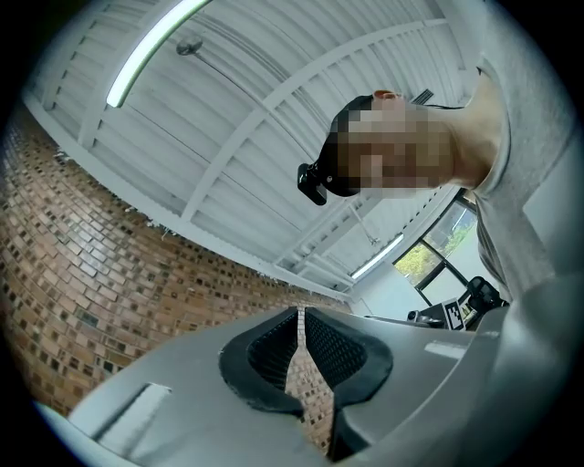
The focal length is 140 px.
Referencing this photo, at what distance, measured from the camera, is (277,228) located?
1734mm

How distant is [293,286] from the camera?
1.781m

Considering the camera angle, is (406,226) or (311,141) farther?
(406,226)

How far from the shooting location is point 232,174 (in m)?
1.244

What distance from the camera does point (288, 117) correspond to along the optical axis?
1053mm

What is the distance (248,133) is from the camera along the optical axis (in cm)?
102.4

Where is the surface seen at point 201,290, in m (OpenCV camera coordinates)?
(-0.678, 0.413, 0.847)

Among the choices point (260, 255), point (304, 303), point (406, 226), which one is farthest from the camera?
point (406, 226)

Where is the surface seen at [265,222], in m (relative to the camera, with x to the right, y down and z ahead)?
(-0.346, -0.143, 1.642)

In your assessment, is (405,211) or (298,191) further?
(405,211)

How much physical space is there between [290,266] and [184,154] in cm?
200.7

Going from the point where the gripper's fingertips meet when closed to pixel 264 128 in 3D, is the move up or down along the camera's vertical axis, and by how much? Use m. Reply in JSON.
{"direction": "up", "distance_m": 1.029}

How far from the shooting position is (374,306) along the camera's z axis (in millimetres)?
2424

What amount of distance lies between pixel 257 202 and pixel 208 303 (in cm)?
108.5

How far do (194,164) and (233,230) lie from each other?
84.1 centimetres

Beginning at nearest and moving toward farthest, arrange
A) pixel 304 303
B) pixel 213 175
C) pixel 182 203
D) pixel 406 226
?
1. pixel 213 175
2. pixel 182 203
3. pixel 304 303
4. pixel 406 226

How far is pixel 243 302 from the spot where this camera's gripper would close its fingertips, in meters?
1.169

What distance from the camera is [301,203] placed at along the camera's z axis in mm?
1613

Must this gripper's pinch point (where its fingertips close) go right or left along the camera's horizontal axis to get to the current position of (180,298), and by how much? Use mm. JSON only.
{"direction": "left", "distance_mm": 742}

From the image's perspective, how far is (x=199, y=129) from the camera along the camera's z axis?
91.7 centimetres

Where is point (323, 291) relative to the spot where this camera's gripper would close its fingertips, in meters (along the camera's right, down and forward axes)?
(0.480, 0.922, 2.090)

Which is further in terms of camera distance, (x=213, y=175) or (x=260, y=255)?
(x=260, y=255)

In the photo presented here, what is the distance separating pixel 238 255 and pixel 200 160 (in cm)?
105.2

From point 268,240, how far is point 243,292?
81.3 centimetres

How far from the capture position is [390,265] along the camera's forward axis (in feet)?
8.597

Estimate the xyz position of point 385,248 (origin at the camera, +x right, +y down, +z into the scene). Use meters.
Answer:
(1.524, 0.247, 2.059)

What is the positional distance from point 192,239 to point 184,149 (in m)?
0.865
